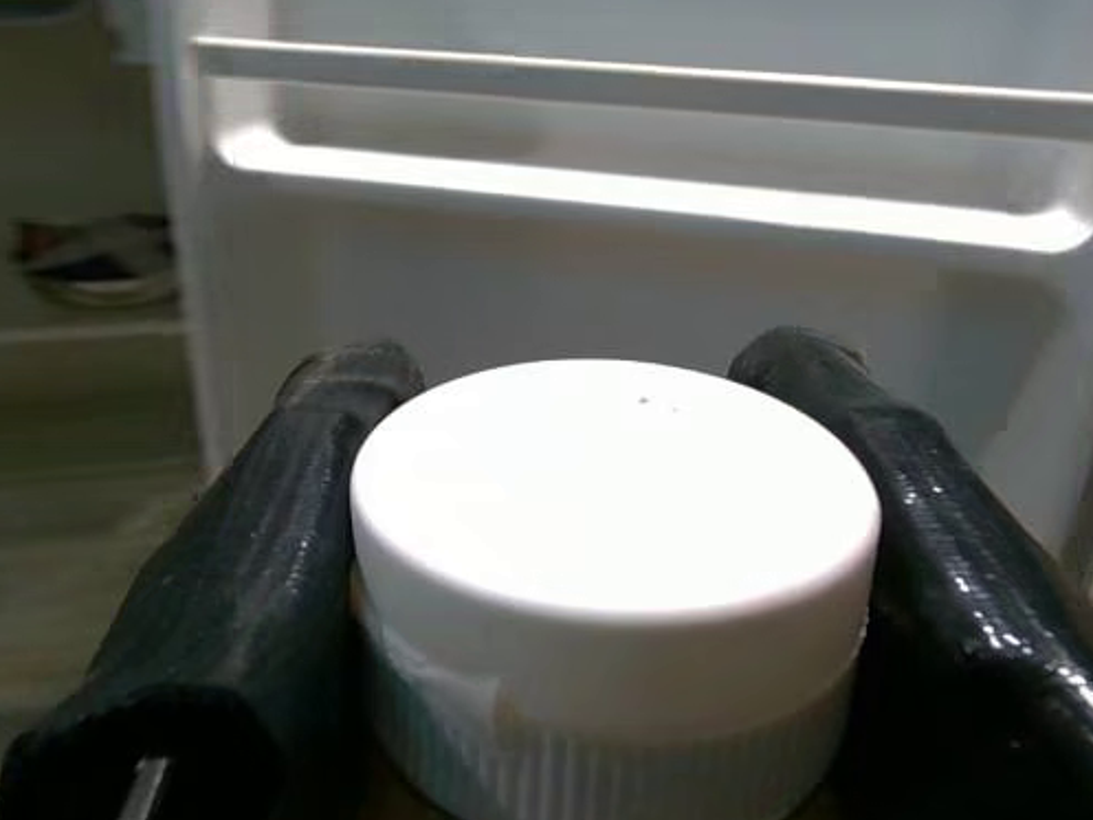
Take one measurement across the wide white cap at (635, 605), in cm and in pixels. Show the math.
True span ≈ 3.5 cm
Edge pixels: (359, 605), (867, 605)
Span in the image = 867 − 359 = 508 px
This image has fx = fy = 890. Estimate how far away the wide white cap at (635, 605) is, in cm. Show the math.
Depth = focal length × true span ÷ span in the image = 890 × 3.5 ÷ 508 = 6.1 cm
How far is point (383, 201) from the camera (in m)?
0.346
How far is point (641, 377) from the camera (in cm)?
7.9
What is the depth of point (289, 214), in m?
0.383
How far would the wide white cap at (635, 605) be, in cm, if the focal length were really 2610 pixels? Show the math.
Depth = focal length × true span ÷ span in the image = 2610 × 3.5 ÷ 508 = 18.0 cm
